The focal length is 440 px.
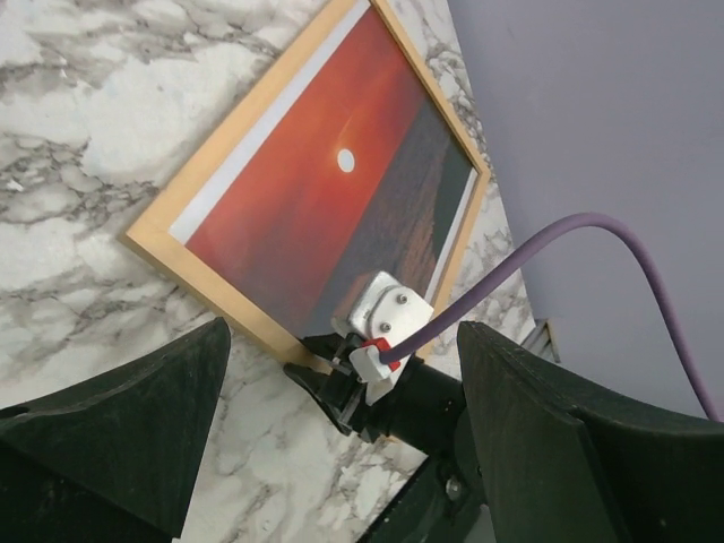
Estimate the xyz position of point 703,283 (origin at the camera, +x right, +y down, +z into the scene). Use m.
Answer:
(0.497, 0.009, 0.644)

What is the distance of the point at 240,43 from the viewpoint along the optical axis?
0.41 m

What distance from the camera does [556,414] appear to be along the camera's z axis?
0.08 meters

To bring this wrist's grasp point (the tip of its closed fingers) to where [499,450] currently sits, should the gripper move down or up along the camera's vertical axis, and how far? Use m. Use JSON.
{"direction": "down", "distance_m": 0.024}

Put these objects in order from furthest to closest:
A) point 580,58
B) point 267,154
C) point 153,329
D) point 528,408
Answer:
1. point 580,58
2. point 267,154
3. point 153,329
4. point 528,408

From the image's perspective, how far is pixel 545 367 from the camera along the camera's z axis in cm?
10.1

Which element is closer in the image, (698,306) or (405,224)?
(405,224)

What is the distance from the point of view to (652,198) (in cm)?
64.1

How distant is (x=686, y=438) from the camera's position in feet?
0.16

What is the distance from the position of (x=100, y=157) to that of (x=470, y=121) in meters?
0.56

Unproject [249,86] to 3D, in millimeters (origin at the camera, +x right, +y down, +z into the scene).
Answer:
(-107, -176, 407)

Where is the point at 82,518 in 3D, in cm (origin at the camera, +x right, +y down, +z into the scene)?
(-4.5, 3.9, 7.0)

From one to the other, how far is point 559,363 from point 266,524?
64.5cm

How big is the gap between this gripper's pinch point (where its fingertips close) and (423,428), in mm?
171

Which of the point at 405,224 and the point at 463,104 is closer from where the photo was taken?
the point at 405,224

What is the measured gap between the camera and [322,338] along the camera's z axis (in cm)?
37.4

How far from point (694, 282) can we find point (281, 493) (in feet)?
2.13

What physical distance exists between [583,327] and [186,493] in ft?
2.61

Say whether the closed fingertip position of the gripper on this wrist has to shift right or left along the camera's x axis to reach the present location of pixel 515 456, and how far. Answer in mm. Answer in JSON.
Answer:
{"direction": "right", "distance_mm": 40}

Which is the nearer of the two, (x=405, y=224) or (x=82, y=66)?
(x=82, y=66)

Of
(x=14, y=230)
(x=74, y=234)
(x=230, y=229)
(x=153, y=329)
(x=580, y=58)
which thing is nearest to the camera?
(x=14, y=230)

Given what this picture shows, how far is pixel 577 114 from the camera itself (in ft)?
2.17

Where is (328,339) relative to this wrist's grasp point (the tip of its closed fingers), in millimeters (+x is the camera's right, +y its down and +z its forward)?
(-24, 34, 220)

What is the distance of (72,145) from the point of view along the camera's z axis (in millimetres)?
299

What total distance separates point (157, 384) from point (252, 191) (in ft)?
1.03

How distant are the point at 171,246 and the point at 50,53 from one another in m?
0.15

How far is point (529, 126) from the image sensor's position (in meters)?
0.71
